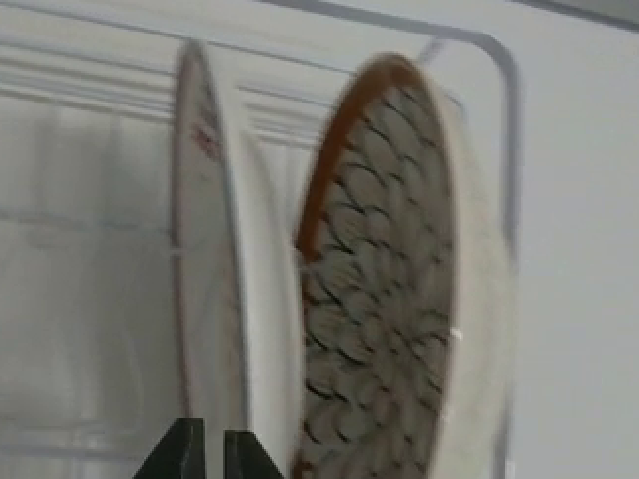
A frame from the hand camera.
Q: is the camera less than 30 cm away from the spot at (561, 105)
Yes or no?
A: no
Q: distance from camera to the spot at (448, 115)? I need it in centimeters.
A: 23.6 cm
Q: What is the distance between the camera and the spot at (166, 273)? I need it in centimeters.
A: 38.4 cm
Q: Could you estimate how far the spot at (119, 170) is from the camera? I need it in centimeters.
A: 38.8 cm
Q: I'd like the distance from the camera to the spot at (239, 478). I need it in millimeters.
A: 110 mm
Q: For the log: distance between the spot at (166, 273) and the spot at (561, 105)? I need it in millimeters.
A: 268 mm
